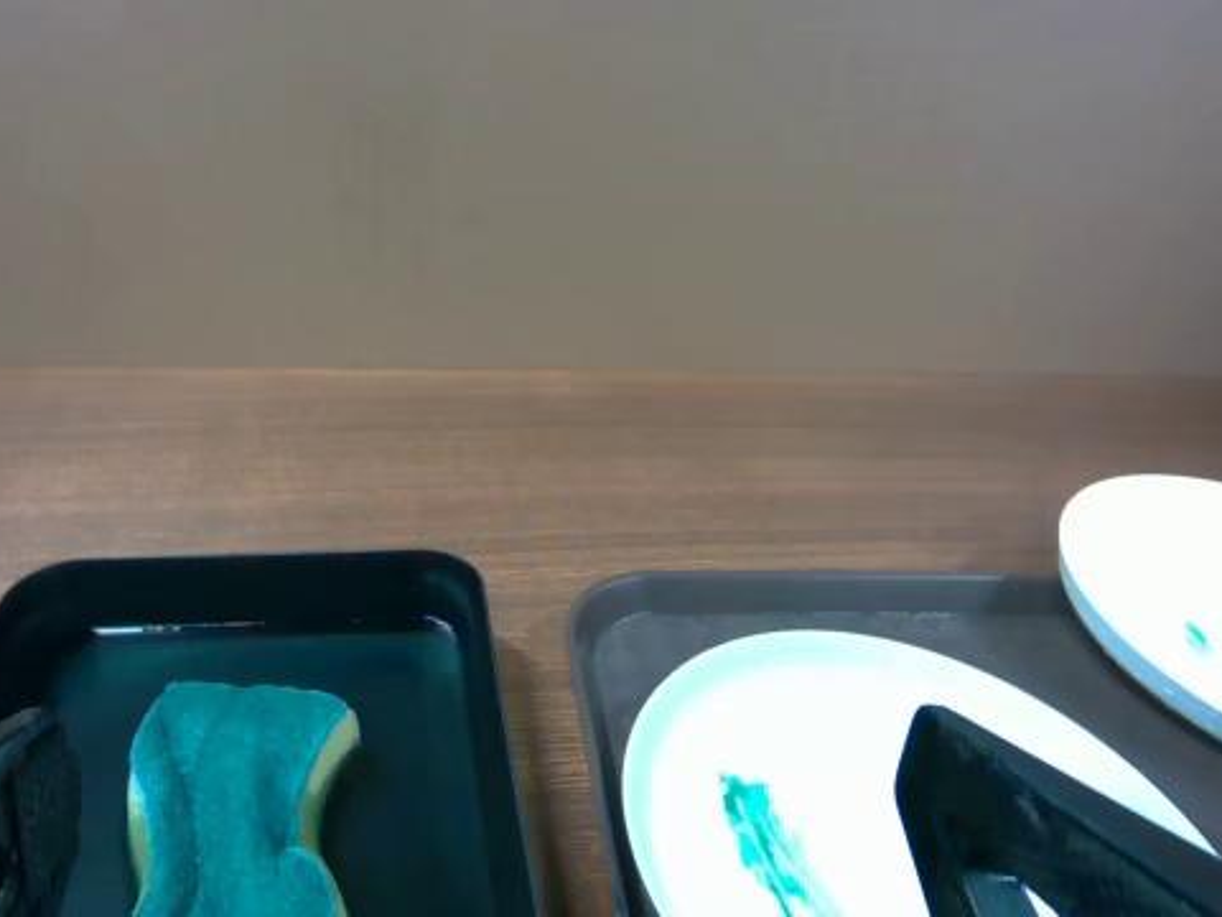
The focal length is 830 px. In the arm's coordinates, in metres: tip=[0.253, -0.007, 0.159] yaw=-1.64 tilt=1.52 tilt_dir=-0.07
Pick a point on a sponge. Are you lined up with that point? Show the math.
Sponge: at (240, 796)
Going straight down, the gripper lands: below the picture
Error right in the picture ≈ -0.070 m
Error up in the picture ≈ 0.103 m
Picture right, in the arm's axes = (cos(yaw), sin(yaw)) = (cos(-1.64), sin(-1.64)) = (-0.069, -0.998)
Picture up, in the arm's axes = (-sin(yaw), cos(yaw)) = (0.998, -0.069)
Move = error right · picture right + error up · picture up = -0.070 · (-0.069, -0.998) + 0.103 · (0.998, -0.069) = (0.108, 0.063) m
New position = tip + move = (0.253, -0.007) + (0.108, 0.063) = (0.361, 0.056) m
Length of the move = √(0.108² + 0.063²) = 0.125 m
Lined up (within 0.02 m)? 0.125 ≥ 0.02, so no
